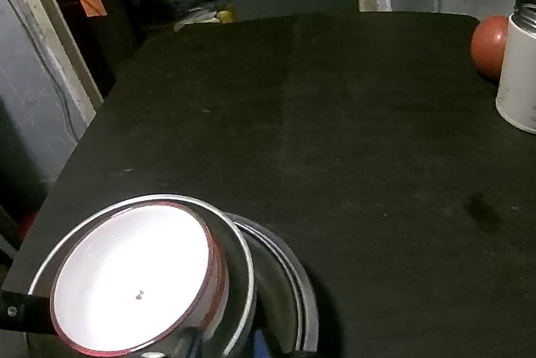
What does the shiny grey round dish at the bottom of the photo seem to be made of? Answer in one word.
Metal
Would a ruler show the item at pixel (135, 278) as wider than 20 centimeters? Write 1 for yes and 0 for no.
0
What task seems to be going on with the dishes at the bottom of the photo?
The gripper seems to be handling or stacking round dishes on a dark table.
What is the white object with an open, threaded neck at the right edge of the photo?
A white bottle or jar
